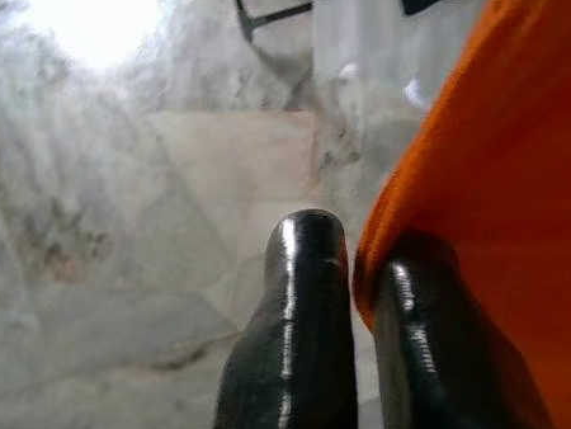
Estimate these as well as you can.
Range to point x=194, y=102, in inches? Number only.
40.1

quick q: point x=366, y=168 farther from cam than point x=47, y=402? (Y/N)
Y

Compute the norm of the vector from point x=128, y=391 to point x=89, y=109. (Unit: inches) Number only.
22.3

Give the depth of point x=89, y=109 relative to the camera. (Unit: inches) Number only.
40.8

Depth of point x=104, y=158 minus depth of point x=515, y=136, in inches? Number only.
35.0

Please tell me the depth of point x=128, y=391 as seen from the camera. (Unit: inches) Number only.
29.5

